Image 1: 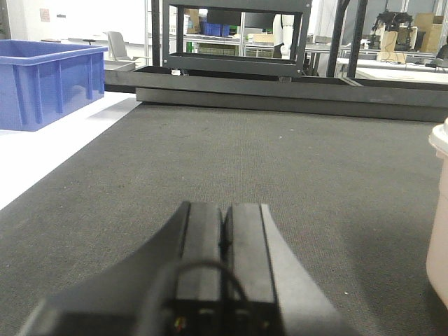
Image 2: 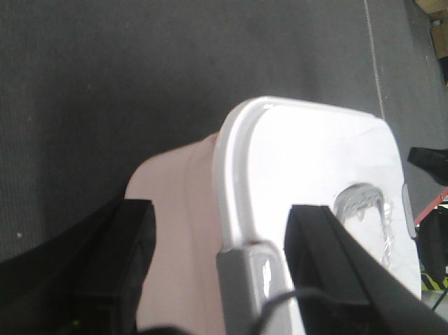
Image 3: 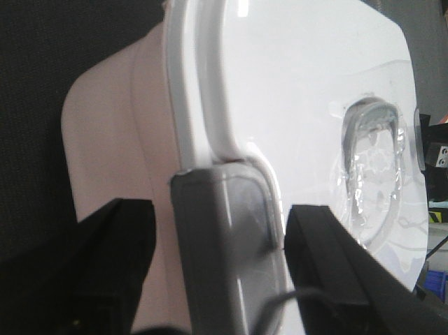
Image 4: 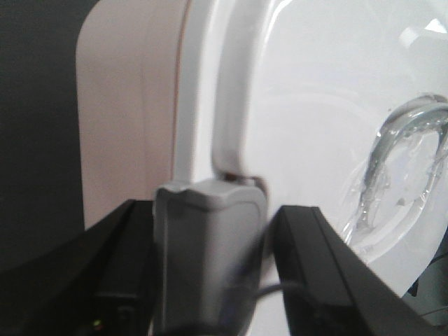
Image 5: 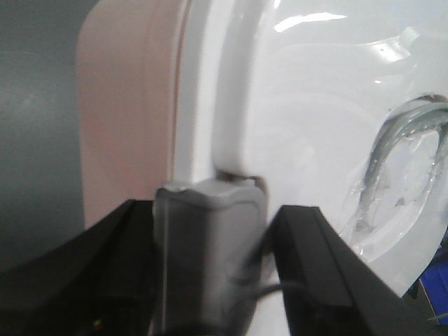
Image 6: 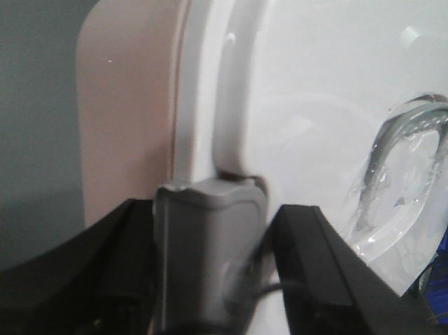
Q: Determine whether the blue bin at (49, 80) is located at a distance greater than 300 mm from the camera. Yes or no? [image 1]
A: Yes
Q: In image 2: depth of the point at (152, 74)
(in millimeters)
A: Around 359 mm
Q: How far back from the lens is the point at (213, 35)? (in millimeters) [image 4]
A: Around 89 mm
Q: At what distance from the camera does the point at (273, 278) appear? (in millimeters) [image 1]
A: Around 78 mm
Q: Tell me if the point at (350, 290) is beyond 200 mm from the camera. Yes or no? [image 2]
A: No
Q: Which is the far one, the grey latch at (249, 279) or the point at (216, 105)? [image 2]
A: The point at (216, 105)
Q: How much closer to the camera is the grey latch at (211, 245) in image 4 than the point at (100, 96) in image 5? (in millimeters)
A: 30 mm
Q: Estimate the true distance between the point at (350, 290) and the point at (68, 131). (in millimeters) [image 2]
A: Around 258 mm
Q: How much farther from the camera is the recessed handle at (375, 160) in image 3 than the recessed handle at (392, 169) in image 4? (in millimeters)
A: 58 mm
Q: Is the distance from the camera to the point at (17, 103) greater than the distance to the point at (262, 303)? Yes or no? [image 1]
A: Yes
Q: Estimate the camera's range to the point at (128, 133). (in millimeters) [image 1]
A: Around 729 mm
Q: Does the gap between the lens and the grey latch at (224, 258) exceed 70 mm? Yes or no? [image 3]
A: Yes
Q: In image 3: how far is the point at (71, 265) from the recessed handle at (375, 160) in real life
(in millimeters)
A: Around 203 mm
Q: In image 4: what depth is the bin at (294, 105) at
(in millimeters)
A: Around 107 mm
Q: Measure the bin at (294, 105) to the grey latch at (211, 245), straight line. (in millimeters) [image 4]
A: Around 50 mm
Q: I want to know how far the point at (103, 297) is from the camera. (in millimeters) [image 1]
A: Around 63 mm
